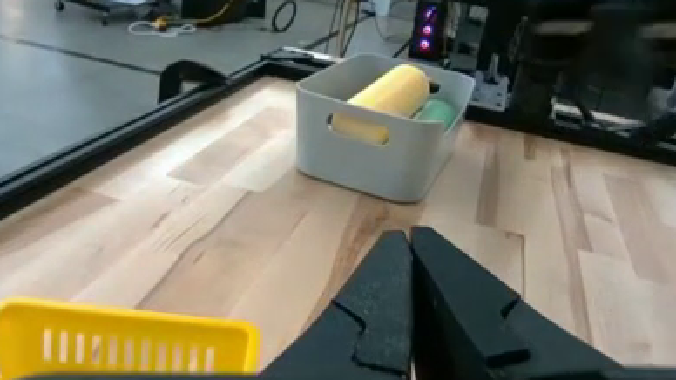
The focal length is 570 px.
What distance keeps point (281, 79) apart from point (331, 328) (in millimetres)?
741

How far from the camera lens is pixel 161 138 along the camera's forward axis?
559mm

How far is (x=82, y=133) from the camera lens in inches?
103.79

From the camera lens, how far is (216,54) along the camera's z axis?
4008 mm

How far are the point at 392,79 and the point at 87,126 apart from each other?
8.194 feet

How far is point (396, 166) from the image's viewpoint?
0.482 meters

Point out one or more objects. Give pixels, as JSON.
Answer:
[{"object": "green bottle", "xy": [438, 110]}]

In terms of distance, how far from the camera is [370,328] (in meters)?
0.068

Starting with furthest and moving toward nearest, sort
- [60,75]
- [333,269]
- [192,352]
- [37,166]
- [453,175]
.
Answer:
1. [60,75]
2. [453,175]
3. [37,166]
4. [333,269]
5. [192,352]

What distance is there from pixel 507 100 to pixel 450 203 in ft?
0.913

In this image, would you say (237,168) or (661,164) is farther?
(661,164)

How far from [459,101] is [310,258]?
0.296m

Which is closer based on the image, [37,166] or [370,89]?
[37,166]

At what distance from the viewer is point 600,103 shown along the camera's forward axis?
0.752m

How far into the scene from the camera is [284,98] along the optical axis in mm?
718

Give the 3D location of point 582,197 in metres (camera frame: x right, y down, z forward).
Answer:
(0.248, 0.008, 0.567)

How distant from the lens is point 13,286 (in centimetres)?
34.3

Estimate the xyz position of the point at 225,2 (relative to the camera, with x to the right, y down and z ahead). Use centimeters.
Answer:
(-94.5, -158.2, 469.4)
